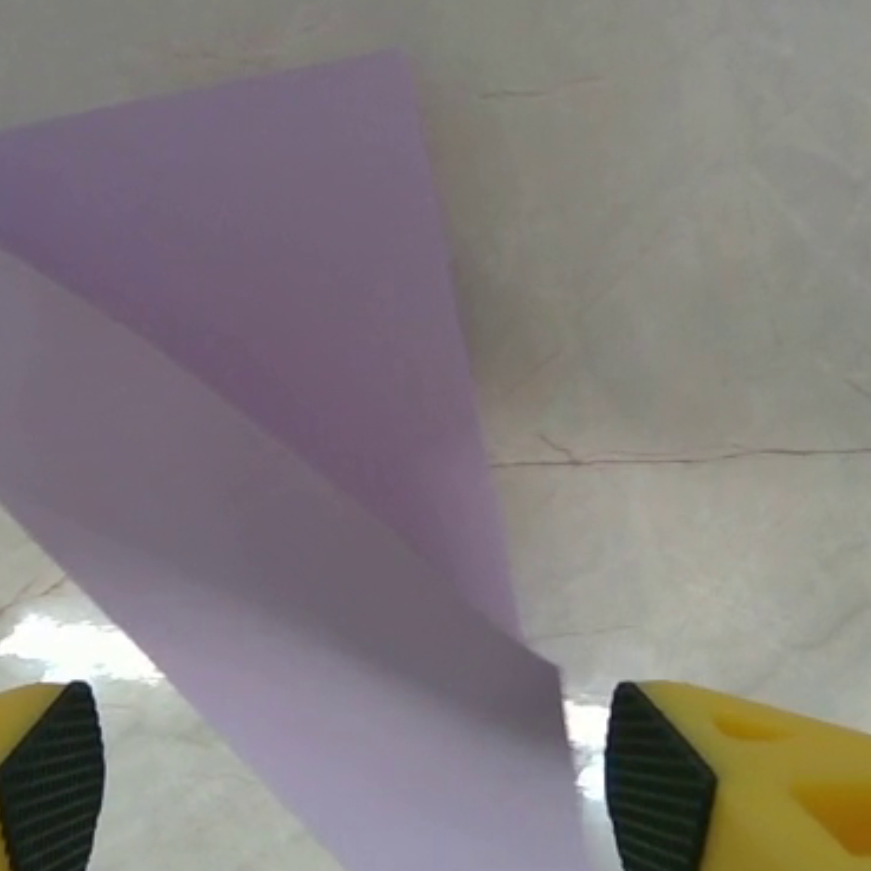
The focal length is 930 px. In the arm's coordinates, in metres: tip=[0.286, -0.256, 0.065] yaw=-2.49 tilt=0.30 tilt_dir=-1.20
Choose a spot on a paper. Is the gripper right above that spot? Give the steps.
Paper: pixel (164, 312)
Where the gripper would land: (321, 562)
Gap right in the image ≈ -0.021 m
Gap up in the image ≈ 0.039 m
Image right, in the arm's axes = (cos(yaw), sin(yaw)) = (cos(-2.49), sin(-2.49)) = (-0.795, -0.606)
Image up, in the arm's axes = (-sin(yaw), cos(yaw)) = (0.606, -0.795)
Move = gap right × image right + gap up × image up = -0.021 × (-0.795, -0.606) + 0.039 × (0.606, -0.795) = (0.040, -0.018) m
Target = tip + move = (0.286, -0.256) + (0.040, -0.018) = (0.326, -0.274) m
Length of the move = √(0.040² + (-0.018)²) = 0.044 m
Lined up (within 0.02 m)? 0.044 ≥ 0.02, so no
